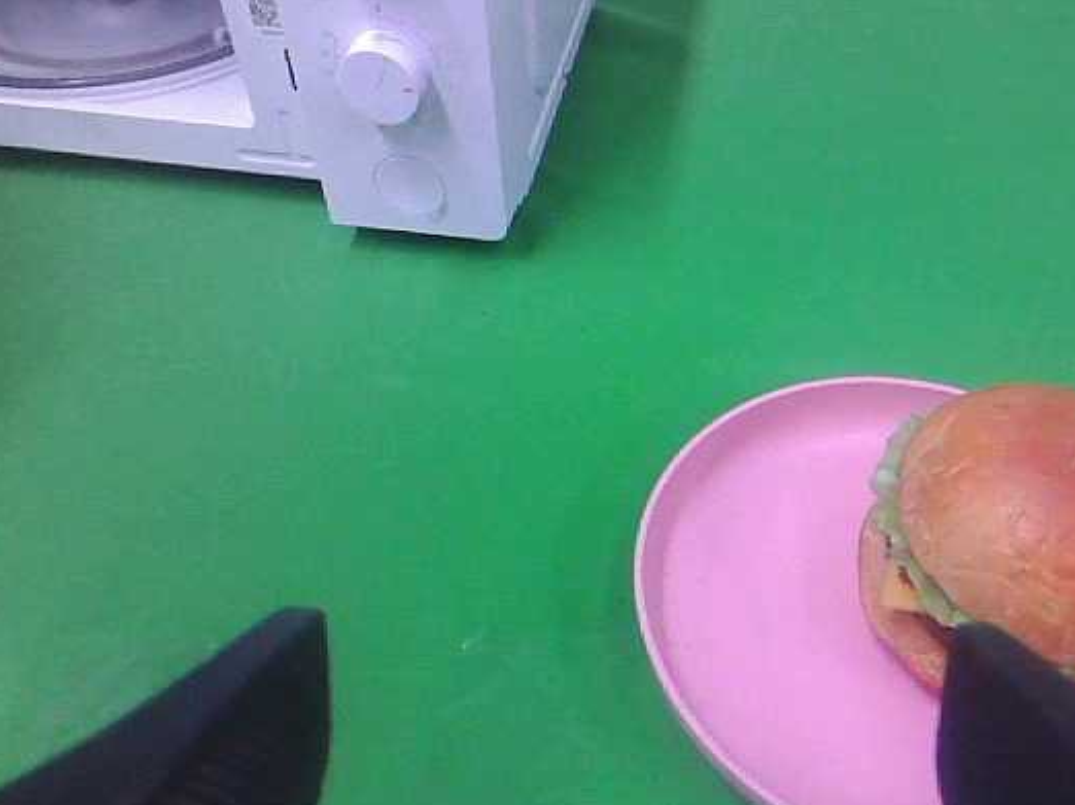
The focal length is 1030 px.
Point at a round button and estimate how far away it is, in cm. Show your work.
Pixel: (406, 180)
Edge pixels: (376, 177), (445, 195)
Span in the image = √((445 − 376)² + (195 − 177)²) = 71 px
Actual span ≈ 3.4 cm
Distance from the camera = focal length × actual span ÷ span in the image = 1030 × 3.4 ÷ 71 = 49.3 cm
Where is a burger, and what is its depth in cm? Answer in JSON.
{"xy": [1032, 513], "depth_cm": 31.1}
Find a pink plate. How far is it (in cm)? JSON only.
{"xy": [773, 668], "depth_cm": 38.1}
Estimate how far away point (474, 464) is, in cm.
44.6
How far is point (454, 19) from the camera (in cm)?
43.2
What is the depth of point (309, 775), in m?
0.12
